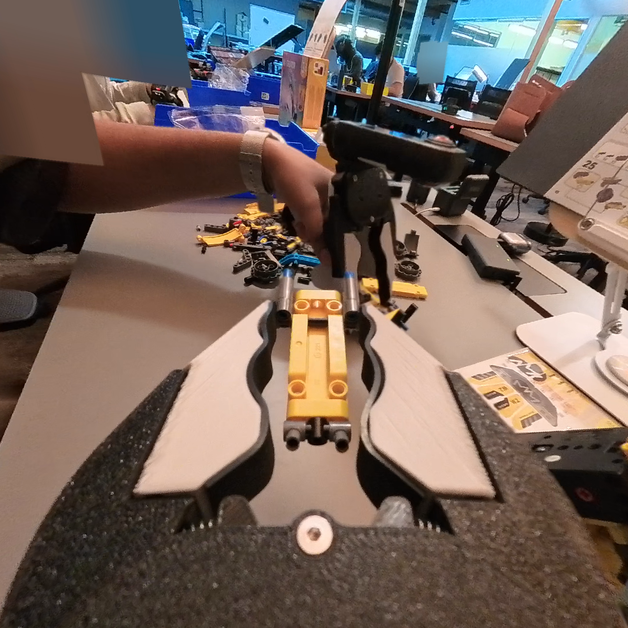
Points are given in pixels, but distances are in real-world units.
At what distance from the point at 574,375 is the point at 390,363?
14.26 inches

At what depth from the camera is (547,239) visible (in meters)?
2.764

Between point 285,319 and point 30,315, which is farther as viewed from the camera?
point 30,315

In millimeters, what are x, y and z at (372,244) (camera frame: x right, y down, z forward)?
(64, -73, 345)

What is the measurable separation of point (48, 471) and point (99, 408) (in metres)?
0.050

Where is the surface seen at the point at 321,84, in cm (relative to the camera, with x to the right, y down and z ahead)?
(2.3, -64.3, 93.9)

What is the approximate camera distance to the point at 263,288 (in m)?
0.392

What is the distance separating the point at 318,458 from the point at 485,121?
285.3 centimetres

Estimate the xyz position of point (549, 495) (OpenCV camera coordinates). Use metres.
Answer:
(0.046, 0.036, 0.058)

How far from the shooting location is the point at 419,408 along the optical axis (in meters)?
0.079

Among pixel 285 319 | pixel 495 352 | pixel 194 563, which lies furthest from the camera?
pixel 495 352

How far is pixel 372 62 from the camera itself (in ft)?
13.312

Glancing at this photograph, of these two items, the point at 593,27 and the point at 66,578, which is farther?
the point at 593,27

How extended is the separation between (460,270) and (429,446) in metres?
0.501

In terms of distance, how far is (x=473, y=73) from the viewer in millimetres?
5098

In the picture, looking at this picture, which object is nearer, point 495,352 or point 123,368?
point 123,368

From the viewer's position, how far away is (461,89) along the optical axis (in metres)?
4.543

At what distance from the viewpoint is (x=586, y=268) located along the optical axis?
7.031 feet

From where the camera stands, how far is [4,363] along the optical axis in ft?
0.844

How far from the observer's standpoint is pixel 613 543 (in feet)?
0.476

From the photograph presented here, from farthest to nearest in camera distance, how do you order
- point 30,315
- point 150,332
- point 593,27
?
point 593,27 → point 30,315 → point 150,332

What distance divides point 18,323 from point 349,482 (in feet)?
1.454

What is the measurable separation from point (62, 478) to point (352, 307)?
0.705 feet
